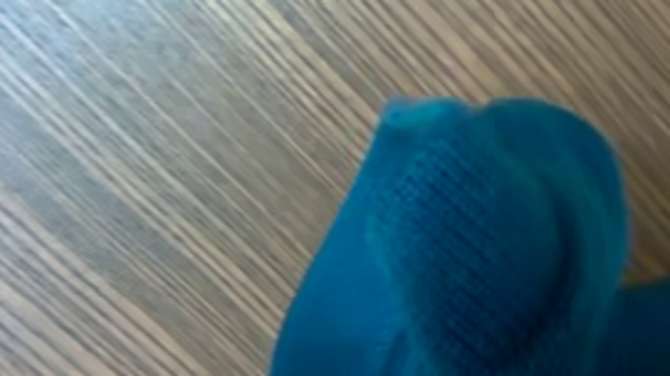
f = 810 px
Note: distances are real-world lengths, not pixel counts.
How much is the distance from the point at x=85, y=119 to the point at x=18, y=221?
Approximately 2.7 cm.
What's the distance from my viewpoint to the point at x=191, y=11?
About 19.0 cm.
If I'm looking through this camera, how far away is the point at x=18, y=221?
It's roughly 19.7 cm from the lens.
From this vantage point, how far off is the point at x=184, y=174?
19.5 cm, roughly.
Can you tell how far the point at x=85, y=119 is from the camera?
That's 19.3 cm.
